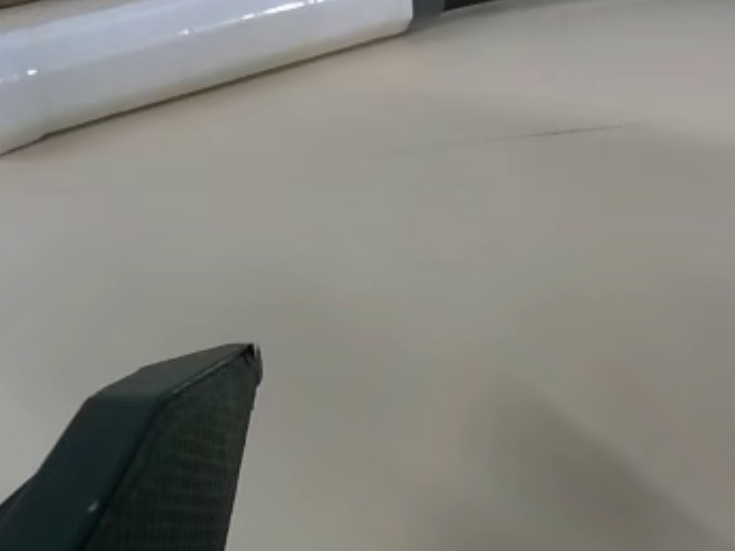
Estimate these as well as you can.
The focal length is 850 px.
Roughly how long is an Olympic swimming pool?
50 metres
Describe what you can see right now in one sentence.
A dark gripper finger reaches in from the lower left over a smooth, pale surface with a thin dark line on it, and a glossy white object lies along the top left.
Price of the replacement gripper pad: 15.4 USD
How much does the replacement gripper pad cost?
15.4 USD
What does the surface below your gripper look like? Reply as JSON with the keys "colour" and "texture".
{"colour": "pale beige-grey", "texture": "smooth"}
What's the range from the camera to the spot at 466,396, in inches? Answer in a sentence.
The spot at 466,396 sits about 6.2in away.
